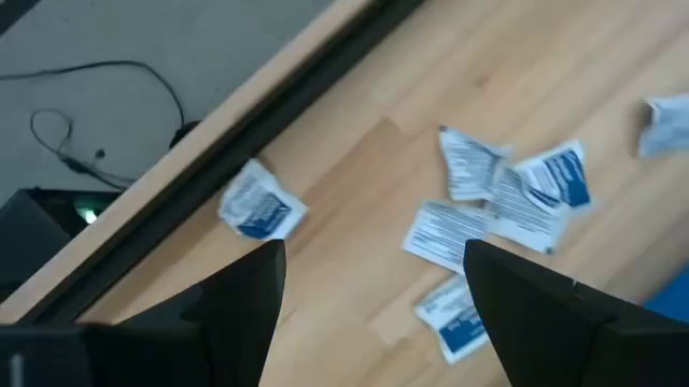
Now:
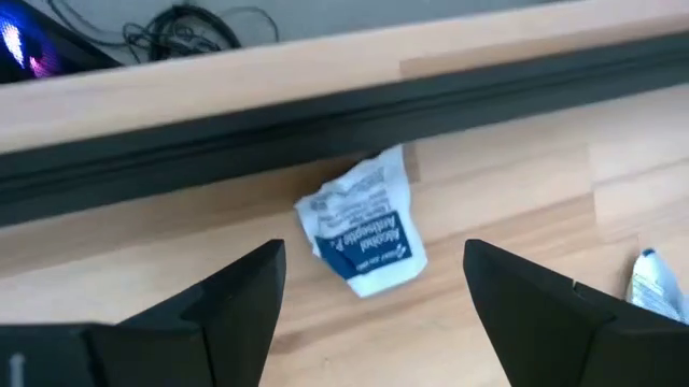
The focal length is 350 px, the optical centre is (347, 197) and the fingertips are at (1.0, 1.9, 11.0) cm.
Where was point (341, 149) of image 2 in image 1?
[226, 177]
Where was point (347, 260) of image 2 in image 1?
[259, 229]
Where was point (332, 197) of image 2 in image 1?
[231, 202]
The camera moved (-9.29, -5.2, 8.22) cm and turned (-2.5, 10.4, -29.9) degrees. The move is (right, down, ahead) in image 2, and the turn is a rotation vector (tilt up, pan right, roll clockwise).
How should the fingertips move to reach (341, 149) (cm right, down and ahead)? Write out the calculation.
In image 1: (226, 177)
Lens distortion: small
With the camera's turn undone = (226, 177) rotated by (2.5, -10.4, 29.9) degrees = (185, 80)
Parallax in x = 185 - 341 = -156 px
Pixels from centre = 185 - 347 = -162 px
Depth = (focal length × move right - pixels from centre × move ahead) / parallax = (350 × (-9.29) - (-162) × 8.22) / (-156) = (-3251.5 - (-1331.64)) / (-156) = -1919.86 / (-156) = 12.3 cm
Right of the camera = (x - centre x) × depth / focal length = (341 - 347) × 12.3 / 350 = -0.2 cm
Down from the camera = (y - centre y) × depth / focal length = (149 - 197) × 12.3 / 350 = -1.7 cm
Offset = (right, down, depth) - fingertips = (-0.2, -1.7, 12.3) - (1.0, 1.9, 11.0) = (-1.2, -3.6, 1.3) cm
Between the fingers? no
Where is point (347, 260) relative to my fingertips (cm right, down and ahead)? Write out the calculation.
In image 1: (259, 229)
Lens distortion: small
With the camera's turn undone = (259, 229) rotated by (2.5, -10.4, 29.9) degrees = (190, 148)
Parallax in x = 190 - 347 = -157 px
Pixels from centre = 190 - 347 = -157 px
Depth = (focal length × move right - pixels from centre × move ahead) / parallax = (350 × (-9.29) - (-157) × 8.22) / (-157) = (-3251.5 - (-1290.54)) / (-157) = -1960.96 / (-157) = 12.5 cm
Right of the camera = (x - centre x) × depth / focal length = (347 - 347) × 12.5 / 350 = 0.0 cm
Down from the camera = (y - centre y) × depth / focal length = (260 - 197) × 12.5 / 350 = 2.2 cm
Offset = (right, down, depth) - fingertips = (0.0, 2.2, 12.5) - (1.0, 1.9, 11.0) = (-1.0, 0.3, 1.5) cm
Between the fingers? maybe
